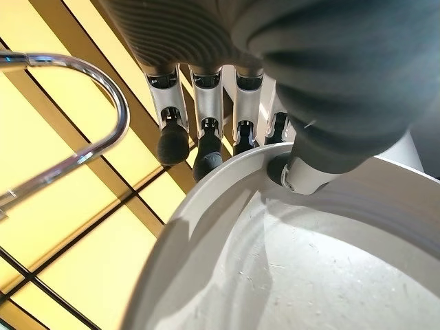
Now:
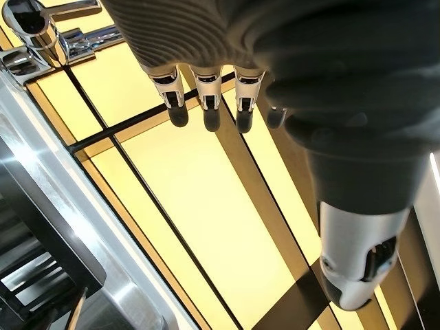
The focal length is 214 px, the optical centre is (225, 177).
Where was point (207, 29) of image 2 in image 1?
on the gripper
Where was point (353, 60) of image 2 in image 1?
on the gripper
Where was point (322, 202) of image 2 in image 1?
on the gripper
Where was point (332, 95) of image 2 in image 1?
on the gripper
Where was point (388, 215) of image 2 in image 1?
on the gripper
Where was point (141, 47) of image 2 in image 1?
on the gripper
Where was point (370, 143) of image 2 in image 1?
on the gripper
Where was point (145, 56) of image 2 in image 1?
on the gripper
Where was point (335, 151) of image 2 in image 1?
on the gripper
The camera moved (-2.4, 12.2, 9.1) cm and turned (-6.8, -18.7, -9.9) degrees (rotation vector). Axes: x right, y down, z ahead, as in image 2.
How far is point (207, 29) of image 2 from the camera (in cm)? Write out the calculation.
Match in image 1: it moves with the camera, so can't triangulate
Depth by eye ≈ 6.8 cm
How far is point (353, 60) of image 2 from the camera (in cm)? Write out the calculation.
Match in image 1: it moves with the camera, so can't triangulate
Depth by eye ≈ 4.5 cm
